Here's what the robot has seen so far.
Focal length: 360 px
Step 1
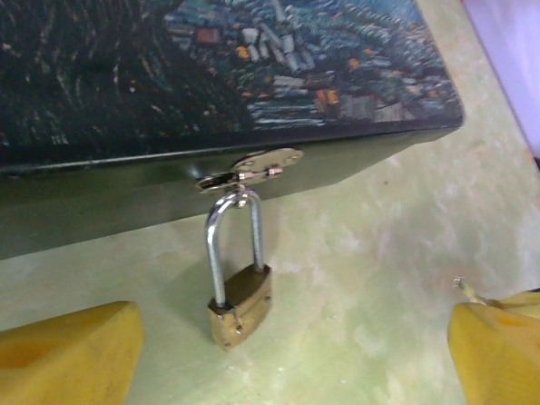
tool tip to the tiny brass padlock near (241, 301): 5 cm
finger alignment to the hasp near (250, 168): left 1 cm, up 3 cm
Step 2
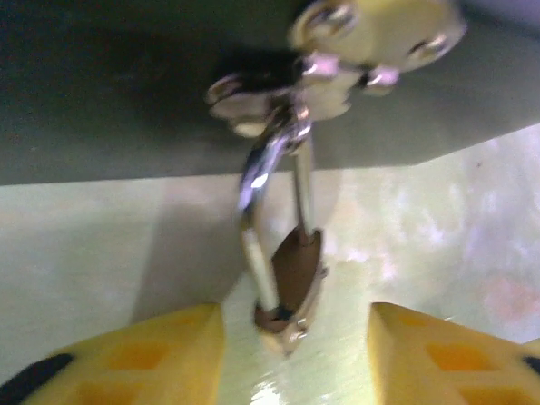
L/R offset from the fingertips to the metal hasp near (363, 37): right 1 cm
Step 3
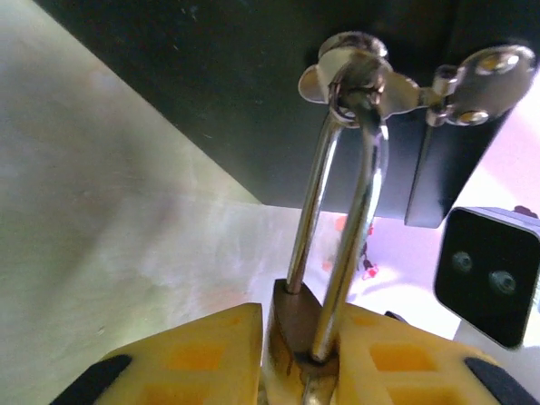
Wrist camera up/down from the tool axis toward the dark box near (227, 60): up
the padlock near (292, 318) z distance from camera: 8 cm
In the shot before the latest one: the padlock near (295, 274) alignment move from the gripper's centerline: right 0 cm, up 1 cm
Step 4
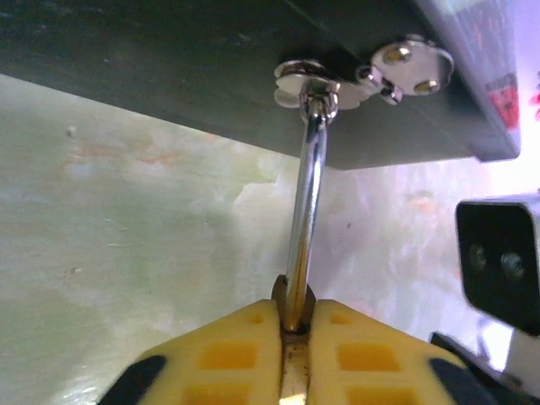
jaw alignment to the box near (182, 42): left 2 cm, up 6 cm
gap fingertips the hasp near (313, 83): 6 cm
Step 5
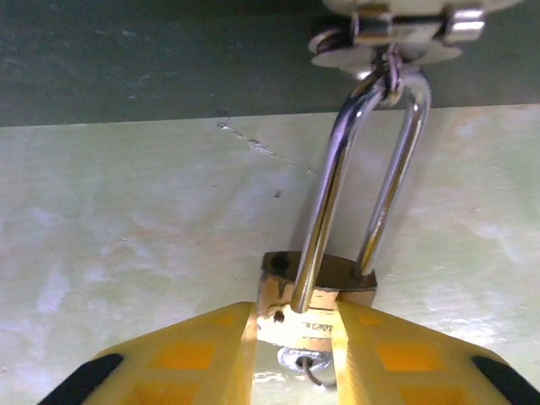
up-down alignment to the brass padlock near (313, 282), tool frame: up 1 cm
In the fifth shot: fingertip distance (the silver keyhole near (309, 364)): 3 cm
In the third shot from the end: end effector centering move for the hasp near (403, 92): right 2 cm, up 6 cm
